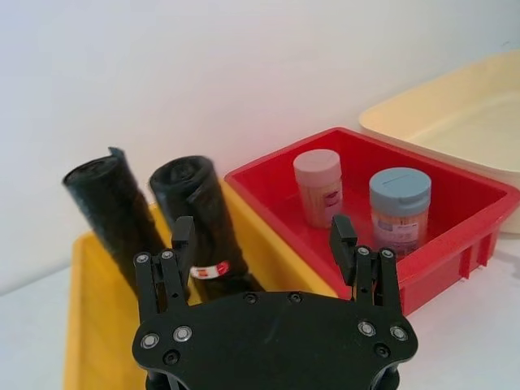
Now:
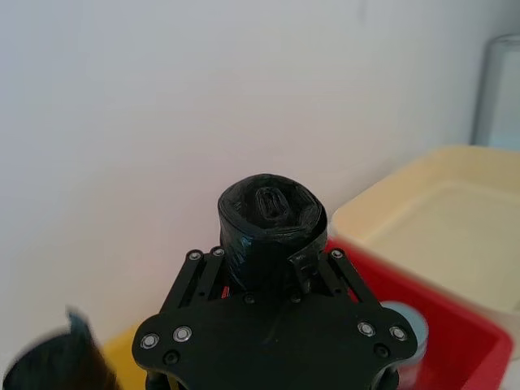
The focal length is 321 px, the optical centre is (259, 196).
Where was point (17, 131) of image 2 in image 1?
[62, 54]
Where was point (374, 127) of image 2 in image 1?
[393, 51]
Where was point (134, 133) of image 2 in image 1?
[155, 57]
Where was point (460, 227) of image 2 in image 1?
[485, 146]
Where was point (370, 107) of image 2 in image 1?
[387, 30]
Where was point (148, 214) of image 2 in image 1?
[173, 131]
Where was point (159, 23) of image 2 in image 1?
out of view
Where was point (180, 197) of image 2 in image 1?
[201, 117]
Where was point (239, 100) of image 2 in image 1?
[247, 25]
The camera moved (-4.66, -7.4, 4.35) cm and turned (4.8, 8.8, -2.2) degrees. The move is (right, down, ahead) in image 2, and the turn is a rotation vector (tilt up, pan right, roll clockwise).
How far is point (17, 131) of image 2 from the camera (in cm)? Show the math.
Same point in image 1: (62, 54)
Lens distortion: small
Corrected for the turn = (62, 54) rotated by (-4.8, -8.8, 2.2) degrees = (1, 62)
Parallax in y = 62 − 131 = -69 px
Pixels from centre = 62 − 196 = -134 px
Depth = (focal length × move down − pixels from centre × move ahead) / parallax = (321 × (-7.4) − (-134) × 4.35) / (-69) = (-2375.4 − (-582.9)) / (-69) = -1792.5 / (-69) = 26.0 cm
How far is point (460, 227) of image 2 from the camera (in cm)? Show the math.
Same point in image 1: (485, 146)
Lens distortion: small
Corrected for the turn = (485, 146) rotated by (-4.8, -8.8, 2.2) degrees = (418, 183)
Parallax in y = 183 − 227 = -44 px
Pixels from centre = 183 − 196 = -13 px
Depth = (focal length × move down − pixels from centre × move ahead) / parallax = (321 × (-7.4) − (-13) × 4.35) / (-44) = (-2375.4 − (-56.55)) / (-44) = -2318.85 / (-44) = 52.7 cm
